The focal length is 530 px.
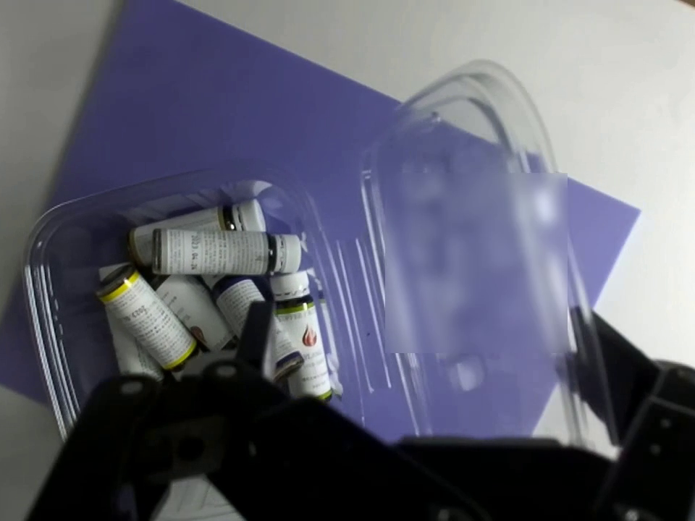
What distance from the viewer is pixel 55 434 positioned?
329 millimetres

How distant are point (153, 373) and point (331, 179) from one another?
15.6 cm

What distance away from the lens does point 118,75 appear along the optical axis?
31.1 cm

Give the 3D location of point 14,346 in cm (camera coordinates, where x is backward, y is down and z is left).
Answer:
(-32.5, 5.4, 21.0)

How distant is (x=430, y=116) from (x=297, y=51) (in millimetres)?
87

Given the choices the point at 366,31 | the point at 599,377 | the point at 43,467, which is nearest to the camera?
the point at 599,377

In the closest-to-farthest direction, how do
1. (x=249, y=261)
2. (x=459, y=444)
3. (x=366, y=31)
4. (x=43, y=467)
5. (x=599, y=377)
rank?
(x=459, y=444) → (x=599, y=377) → (x=249, y=261) → (x=366, y=31) → (x=43, y=467)

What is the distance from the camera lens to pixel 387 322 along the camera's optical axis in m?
0.32

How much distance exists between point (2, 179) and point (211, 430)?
0.942 feet

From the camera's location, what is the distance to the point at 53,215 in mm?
317

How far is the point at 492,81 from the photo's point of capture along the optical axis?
31.2 centimetres

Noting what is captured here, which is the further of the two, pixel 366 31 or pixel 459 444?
pixel 366 31

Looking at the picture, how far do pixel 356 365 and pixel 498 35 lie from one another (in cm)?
21.1

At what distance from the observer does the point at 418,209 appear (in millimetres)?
312

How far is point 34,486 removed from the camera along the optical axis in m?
0.33

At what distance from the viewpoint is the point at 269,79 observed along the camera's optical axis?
311 millimetres

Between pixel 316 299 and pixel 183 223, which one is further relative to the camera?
pixel 316 299

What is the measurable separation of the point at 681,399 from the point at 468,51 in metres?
0.25

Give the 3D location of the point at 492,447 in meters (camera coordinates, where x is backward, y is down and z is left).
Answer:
(-0.097, 0.034, -0.026)

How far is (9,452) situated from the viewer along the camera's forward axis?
0.33 meters

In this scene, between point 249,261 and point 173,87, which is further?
point 173,87

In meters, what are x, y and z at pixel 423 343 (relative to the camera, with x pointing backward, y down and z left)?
(-0.322, 0.050, -0.045)

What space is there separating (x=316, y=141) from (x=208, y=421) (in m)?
0.23
